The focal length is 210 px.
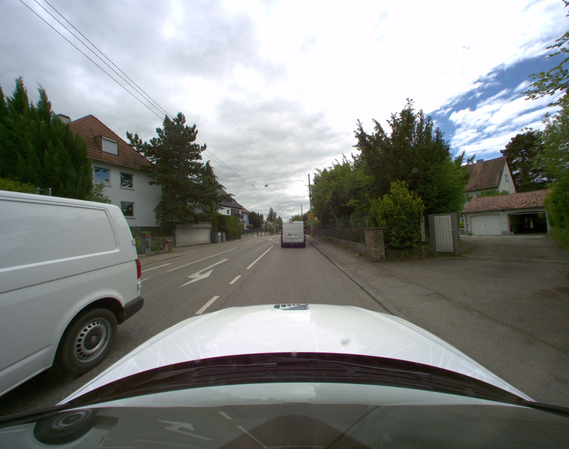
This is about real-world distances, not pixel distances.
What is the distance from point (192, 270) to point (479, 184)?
147 ft

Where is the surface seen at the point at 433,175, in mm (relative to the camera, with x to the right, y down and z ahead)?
(6610, -2152, 9680)

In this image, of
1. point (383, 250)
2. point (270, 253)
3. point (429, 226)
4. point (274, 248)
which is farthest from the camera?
point (274, 248)

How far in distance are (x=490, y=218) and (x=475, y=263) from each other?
73.1 feet

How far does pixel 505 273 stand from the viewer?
18.2 ft

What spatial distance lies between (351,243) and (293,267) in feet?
14.6

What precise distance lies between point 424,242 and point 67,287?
36.1ft

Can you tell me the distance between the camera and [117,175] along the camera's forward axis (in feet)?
62.8

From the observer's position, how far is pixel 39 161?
894 cm

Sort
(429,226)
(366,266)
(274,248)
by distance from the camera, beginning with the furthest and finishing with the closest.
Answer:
(274,248) > (429,226) > (366,266)

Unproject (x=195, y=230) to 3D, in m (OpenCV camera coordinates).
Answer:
(-10.65, 0.87, 24.36)

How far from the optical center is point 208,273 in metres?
7.19

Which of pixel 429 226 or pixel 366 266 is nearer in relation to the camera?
pixel 366 266

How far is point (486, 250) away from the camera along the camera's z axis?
997 cm

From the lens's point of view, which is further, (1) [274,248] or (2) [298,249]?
(1) [274,248]

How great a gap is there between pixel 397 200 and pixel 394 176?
354cm

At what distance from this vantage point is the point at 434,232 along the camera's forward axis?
9.35m

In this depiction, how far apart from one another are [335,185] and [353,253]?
25.8 ft

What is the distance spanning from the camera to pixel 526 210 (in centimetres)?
2040

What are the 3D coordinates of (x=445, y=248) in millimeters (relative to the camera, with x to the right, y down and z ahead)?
(6681, 1085, 9081)

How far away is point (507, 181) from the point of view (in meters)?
35.1

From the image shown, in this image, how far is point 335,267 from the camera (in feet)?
25.5

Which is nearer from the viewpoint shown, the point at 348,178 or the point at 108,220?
the point at 108,220
